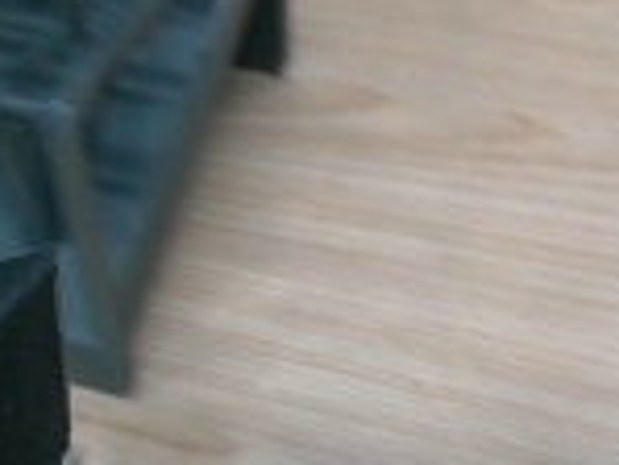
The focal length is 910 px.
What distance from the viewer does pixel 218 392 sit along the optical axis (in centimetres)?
15.6

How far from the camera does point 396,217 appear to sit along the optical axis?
0.183m

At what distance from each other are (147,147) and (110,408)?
0.046m

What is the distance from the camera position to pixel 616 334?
16.2 cm

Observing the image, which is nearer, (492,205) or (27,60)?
(27,60)

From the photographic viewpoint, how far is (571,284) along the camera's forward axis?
17.0cm

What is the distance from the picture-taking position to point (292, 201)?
18.6 cm

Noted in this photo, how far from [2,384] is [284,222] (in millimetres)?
107

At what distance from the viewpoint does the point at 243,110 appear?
8.13 inches

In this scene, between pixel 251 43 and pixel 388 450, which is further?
pixel 251 43

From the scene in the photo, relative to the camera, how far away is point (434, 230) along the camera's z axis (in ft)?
0.592

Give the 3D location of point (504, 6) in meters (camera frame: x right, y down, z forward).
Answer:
(0.050, -0.058, 0.233)

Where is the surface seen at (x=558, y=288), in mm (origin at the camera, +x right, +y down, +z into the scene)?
(47, 11, 170)

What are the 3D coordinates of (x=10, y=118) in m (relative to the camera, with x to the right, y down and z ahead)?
(-0.045, -0.017, 0.137)

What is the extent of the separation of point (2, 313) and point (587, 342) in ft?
0.371

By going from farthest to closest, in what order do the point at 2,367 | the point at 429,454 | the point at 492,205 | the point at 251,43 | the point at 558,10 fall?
the point at 558,10 → the point at 251,43 → the point at 492,205 → the point at 429,454 → the point at 2,367

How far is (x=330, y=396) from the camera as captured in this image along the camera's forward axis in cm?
15.5

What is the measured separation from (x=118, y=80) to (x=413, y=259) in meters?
0.065

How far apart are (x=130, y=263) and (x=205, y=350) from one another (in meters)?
0.022

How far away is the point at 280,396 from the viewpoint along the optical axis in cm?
15.5

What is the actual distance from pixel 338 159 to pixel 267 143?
0.016 metres

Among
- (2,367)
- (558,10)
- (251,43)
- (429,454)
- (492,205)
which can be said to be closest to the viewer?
(2,367)

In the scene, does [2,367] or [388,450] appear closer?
[2,367]
